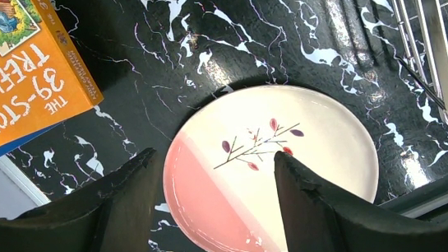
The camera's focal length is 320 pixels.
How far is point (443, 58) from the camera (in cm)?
16.8
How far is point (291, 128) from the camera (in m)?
0.30
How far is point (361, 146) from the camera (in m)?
0.30
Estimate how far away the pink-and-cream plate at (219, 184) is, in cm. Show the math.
Physical size ≈ 20.5 cm
Edge pixels: (184, 233), (346, 109)
Size in pixels = √((346 - 184)² + (233 - 109)²) = 204 px
Depth = focal length × physical size / size in pixels = 320 × 20.5 / 204 = 32.2 cm
